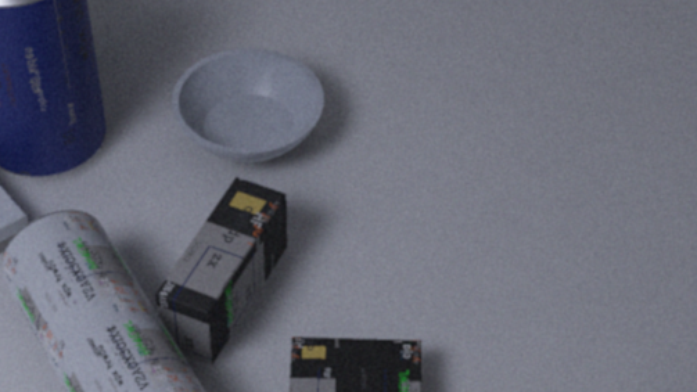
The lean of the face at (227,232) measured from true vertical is 90°.
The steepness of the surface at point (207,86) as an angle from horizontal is 55°.
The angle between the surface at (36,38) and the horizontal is 90°.
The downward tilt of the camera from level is 47°.
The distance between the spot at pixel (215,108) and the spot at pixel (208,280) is 153 mm.
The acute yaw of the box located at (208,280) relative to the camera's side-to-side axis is 66°.
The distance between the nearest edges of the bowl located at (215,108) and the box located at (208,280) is 30 mm.
